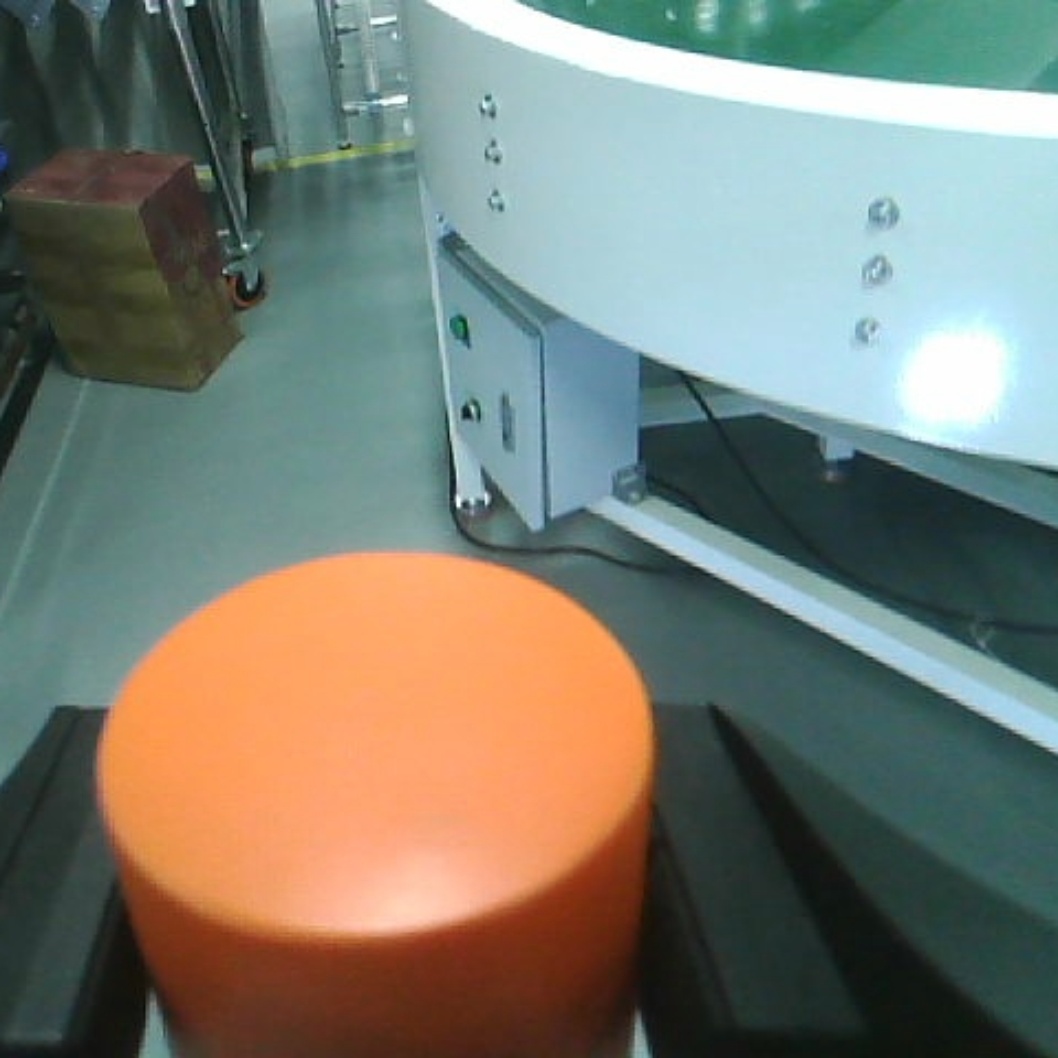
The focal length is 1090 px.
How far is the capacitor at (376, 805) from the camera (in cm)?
8.3
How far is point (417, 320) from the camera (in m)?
2.15
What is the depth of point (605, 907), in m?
0.08
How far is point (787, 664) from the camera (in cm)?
139.6
